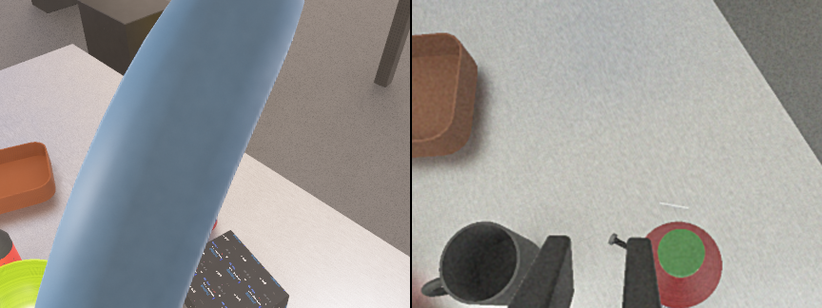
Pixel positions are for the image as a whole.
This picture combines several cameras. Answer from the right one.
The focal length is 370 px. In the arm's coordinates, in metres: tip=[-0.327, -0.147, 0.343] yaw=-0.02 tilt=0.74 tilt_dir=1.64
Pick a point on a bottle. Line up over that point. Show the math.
Bottle: pixel (684, 262)
Spot straight below the gripper: (651, 302)
Gap right in the image ≈ 0.029 m
Gap up in the image ≈ 0.020 m
Image right, in the arm's axes = (cos(yaw), sin(yaw)) = (cos(-0.02), sin(-0.02)) = (1.000, -0.020)
Image up, in the arm's axes = (-sin(yaw), cos(yaw)) = (0.020, 1.000)
Move = gap right · image right + gap up · image up = 0.029 · (1.000, -0.020) + 0.020 · (0.020, 1.000) = (0.029, 0.019) m
Target = tip + move = (-0.327, -0.147) + (0.029, 0.019) = (-0.298, -0.128) m
Distance to move = √(0.029² + 0.019²) = 0.035 m
Already lined up (within 0.02 m)? 0.035 ≥ 0.02, so no
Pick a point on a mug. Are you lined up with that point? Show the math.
Mug: pixel (482, 265)
Spot straight below the gripper: (651, 302)
Gap right in the image ≈ -0.200 m
Gap up in the image ≈ 0.037 m
Image right, in the arm's axes = (cos(yaw), sin(yaw)) = (cos(-0.02), sin(-0.02)) = (1.000, -0.020)
Image up, in the arm's axes = (-sin(yaw), cos(yaw)) = (0.020, 1.000)
Move = gap right · image right + gap up · image up = -0.200 · (1.000, -0.020) + 0.037 · (0.020, 1.000) = (-0.199, 0.041) m
Target = tip + move = (-0.327, -0.147) + (-0.199, 0.041) = (-0.526, -0.106) m
Distance to move = √((-0.199)² + 0.041²) = 0.203 m
Lined up (within 0.02 m)? 0.203 ≥ 0.02, so no
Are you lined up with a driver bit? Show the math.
Driver bit: pixel (674, 205)
Spot straight below the gripper: (651, 302)
Gap right in the image ≈ 0.026 m
Gap up in the image ≈ 0.112 m
Image right, in the arm's axes = (cos(yaw), sin(yaw)) = (cos(-0.02), sin(-0.02)) = (1.000, -0.020)
Image up, in the arm's axes = (-sin(yaw), cos(yaw)) = (0.020, 1.000)
Move = gap right · image right + gap up · image up = 0.026 · (1.000, -0.020) + 0.112 · (0.020, 1.000) = (0.028, 0.111) m
Target = tip + move = (-0.327, -0.147) + (0.028, 0.111) = (-0.299, -0.036) m
Distance to move = √(0.028² + 0.111²) = 0.114 m
Lined up (within 0.02 m)? 0.114 ≥ 0.02, so no
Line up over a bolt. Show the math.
Bolt: pixel (617, 241)
Spot straight below the gripper: (651, 302)
Gap right in the image ≈ -0.040 m
Gap up in the image ≈ 0.065 m
Image right, in the arm's axes = (cos(yaw), sin(yaw)) = (cos(-0.02), sin(-0.02)) = (1.000, -0.020)
Image up, in the arm's axes = (-sin(yaw), cos(yaw)) = (0.020, 1.000)
Move = gap right · image right + gap up · image up = -0.040 · (1.000, -0.020) + 0.065 · (0.020, 1.000) = (-0.039, 0.066) m
Target = tip + move = (-0.327, -0.147) + (-0.039, 0.066) = (-0.366, -0.081) m
Distance to move = √((-0.039)² + 0.066²) = 0.077 m
Already lined up (within 0.02 m)? 0.077 ≥ 0.02, so no
